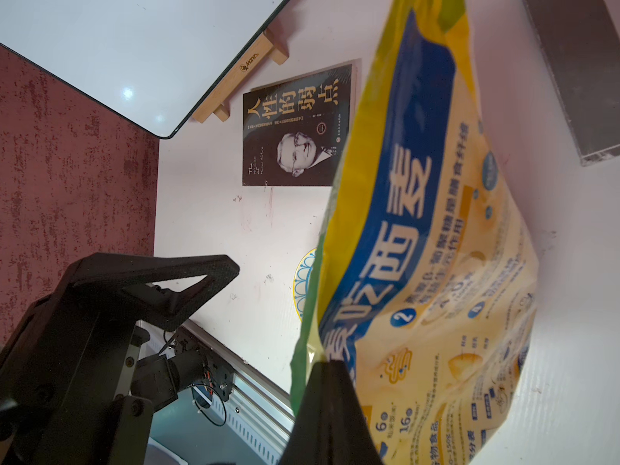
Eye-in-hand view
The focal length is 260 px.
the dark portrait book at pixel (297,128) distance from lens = 386 millimetres
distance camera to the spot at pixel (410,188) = 82 millimetres
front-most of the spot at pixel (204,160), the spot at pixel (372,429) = the spot at pixel (372,429)
